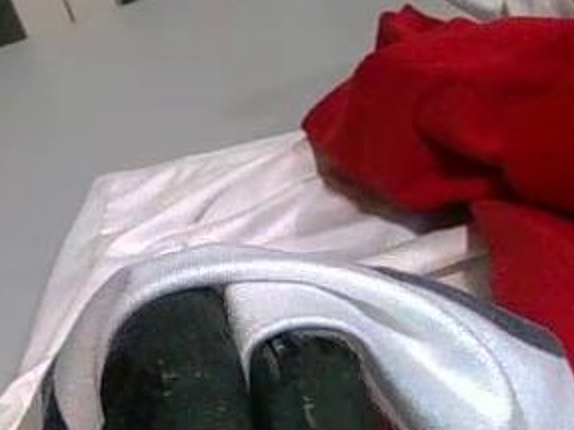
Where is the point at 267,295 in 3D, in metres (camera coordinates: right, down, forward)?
(-0.002, 0.009, 0.089)

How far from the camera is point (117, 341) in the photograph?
0.273 ft

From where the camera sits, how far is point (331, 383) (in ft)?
0.242

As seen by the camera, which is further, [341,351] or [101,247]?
[101,247]

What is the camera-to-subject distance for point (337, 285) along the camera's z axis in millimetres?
95

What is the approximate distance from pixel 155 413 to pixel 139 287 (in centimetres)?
2.7

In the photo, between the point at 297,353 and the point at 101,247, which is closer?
the point at 297,353

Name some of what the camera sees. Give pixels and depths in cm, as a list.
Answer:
- white shirt (119, 217): 40.9 cm

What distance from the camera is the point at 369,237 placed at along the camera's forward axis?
1.066ft

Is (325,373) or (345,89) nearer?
(325,373)

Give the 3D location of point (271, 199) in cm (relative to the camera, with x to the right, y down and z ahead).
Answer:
(-0.8, -0.7, 37.0)

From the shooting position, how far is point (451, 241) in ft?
0.999

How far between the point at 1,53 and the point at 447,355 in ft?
2.596

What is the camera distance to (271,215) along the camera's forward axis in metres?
0.355

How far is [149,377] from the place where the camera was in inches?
2.78

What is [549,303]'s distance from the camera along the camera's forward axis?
0.757 ft

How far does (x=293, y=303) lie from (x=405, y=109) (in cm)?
22.4

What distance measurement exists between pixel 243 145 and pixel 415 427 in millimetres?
354
